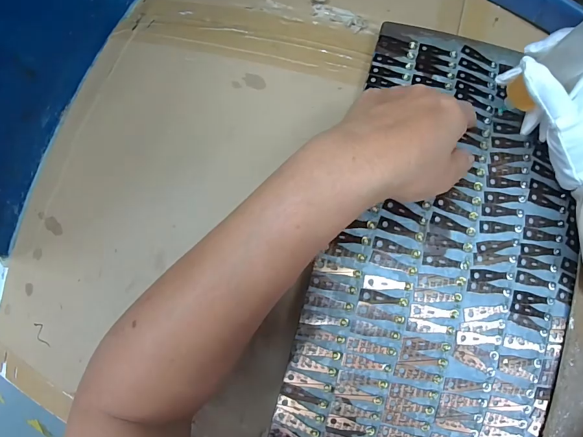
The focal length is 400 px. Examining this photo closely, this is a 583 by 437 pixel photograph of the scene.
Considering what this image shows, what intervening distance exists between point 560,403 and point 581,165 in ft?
0.577

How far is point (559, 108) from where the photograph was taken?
0.659 ft

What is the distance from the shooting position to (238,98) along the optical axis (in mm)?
341

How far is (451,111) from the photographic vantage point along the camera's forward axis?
0.702 feet

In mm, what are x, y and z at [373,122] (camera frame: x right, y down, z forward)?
(43, -52, 205)

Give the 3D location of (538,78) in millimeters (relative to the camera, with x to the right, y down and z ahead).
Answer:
(153, -88, 203)

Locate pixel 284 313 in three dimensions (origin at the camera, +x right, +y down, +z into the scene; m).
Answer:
(-0.006, 0.072, 0.298)

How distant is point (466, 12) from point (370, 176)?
0.296 meters

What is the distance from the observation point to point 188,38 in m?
0.367

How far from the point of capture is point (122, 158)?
0.341 metres

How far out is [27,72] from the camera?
29.7 cm

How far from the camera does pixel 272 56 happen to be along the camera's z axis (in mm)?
350

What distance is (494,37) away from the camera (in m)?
0.342

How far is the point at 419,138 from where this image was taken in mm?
198
